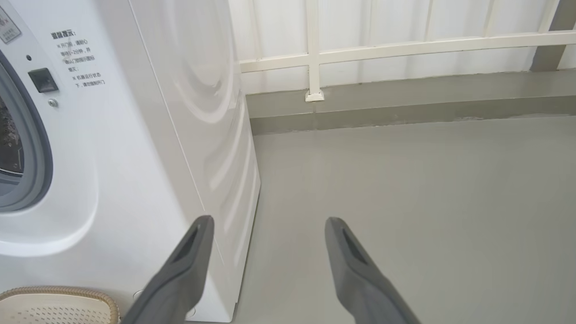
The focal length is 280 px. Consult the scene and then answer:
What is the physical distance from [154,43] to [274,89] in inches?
36.46

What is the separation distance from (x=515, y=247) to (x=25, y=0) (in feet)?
2.67

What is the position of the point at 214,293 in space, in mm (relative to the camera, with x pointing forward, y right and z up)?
(418, -112, -204)

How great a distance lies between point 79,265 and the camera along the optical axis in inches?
15.53

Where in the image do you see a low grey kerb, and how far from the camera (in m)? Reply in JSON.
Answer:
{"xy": [410, 110], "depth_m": 1.034}

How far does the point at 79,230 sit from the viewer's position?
0.36 meters

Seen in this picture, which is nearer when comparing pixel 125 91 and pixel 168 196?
pixel 125 91

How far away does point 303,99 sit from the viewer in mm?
1148

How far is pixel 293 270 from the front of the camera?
584 mm

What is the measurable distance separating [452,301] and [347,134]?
648 millimetres

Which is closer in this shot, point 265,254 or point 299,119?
point 265,254

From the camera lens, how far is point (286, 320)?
19.45 inches

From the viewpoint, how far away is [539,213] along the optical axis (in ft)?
2.14

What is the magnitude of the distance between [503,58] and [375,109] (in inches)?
21.11

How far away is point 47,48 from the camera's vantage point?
21.8cm

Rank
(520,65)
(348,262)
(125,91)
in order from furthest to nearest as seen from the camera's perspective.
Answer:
(520,65), (125,91), (348,262)

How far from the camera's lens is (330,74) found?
3.919 ft

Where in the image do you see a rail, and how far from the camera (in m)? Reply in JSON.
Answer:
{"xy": [410, 46], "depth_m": 1.019}

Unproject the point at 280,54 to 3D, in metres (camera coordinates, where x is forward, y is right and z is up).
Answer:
(1.073, -0.030, 0.395)
